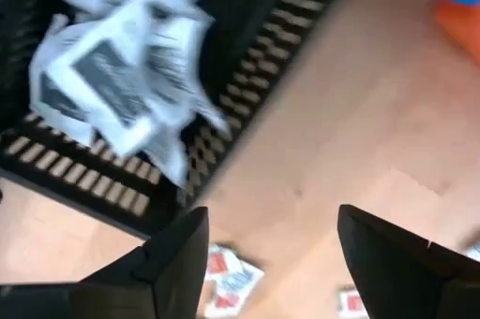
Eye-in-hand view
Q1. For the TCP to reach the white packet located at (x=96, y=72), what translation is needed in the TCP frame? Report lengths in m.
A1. left 0.073 m, then up 0.048 m, then forward 0.037 m

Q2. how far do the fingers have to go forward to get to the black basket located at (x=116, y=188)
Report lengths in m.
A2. 0.041 m

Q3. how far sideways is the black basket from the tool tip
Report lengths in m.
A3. left 0.074 m

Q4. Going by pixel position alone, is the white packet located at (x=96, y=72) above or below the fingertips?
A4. above

